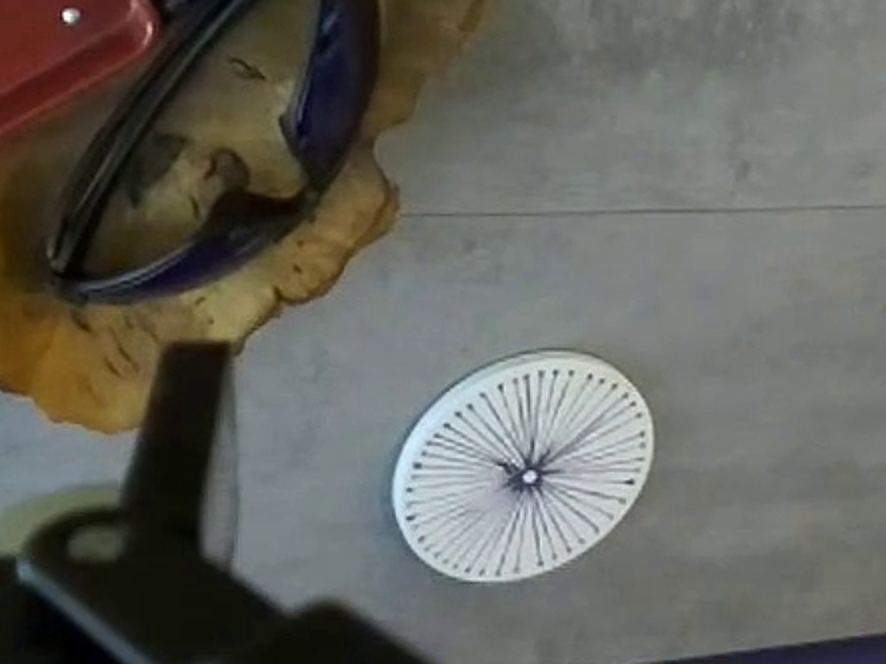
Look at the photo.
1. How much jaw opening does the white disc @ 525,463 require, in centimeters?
about 10.4 centimeters
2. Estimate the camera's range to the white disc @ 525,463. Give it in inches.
about 21.6 inches
